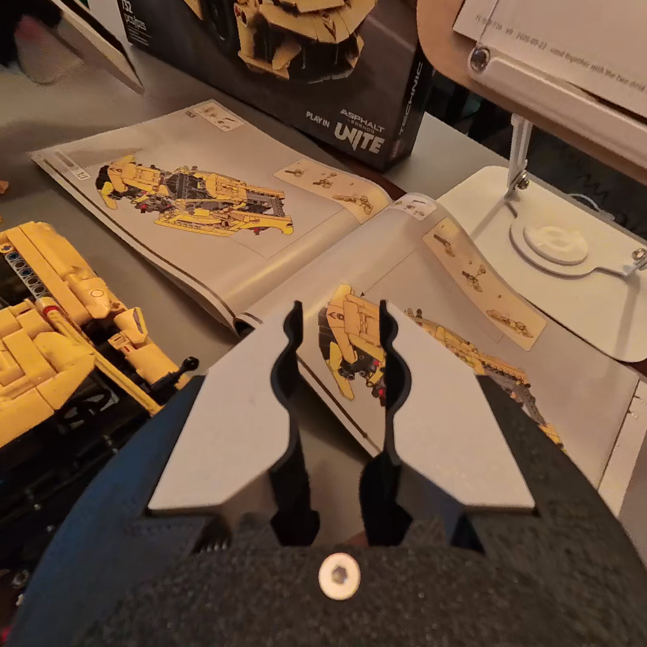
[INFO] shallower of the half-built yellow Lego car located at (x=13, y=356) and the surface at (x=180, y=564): surface at (x=180, y=564)
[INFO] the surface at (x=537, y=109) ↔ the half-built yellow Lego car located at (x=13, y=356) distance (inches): 11.4
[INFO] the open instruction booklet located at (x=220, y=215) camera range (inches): 11.5
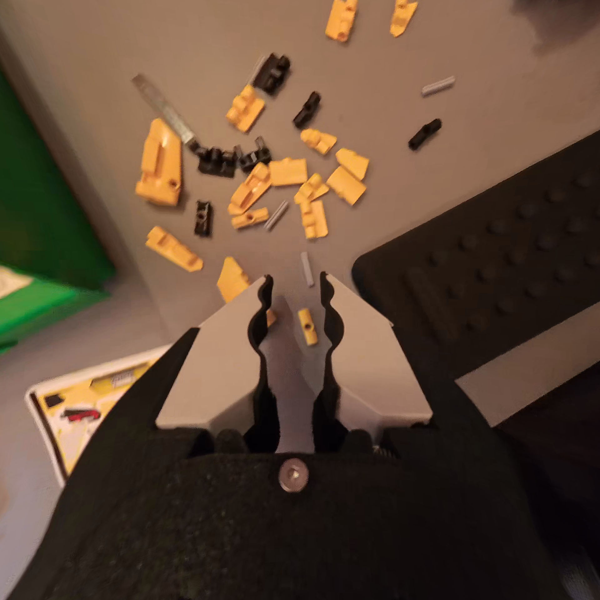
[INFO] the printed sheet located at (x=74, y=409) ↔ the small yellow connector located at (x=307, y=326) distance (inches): 6.6
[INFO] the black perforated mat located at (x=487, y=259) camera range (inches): 6.3
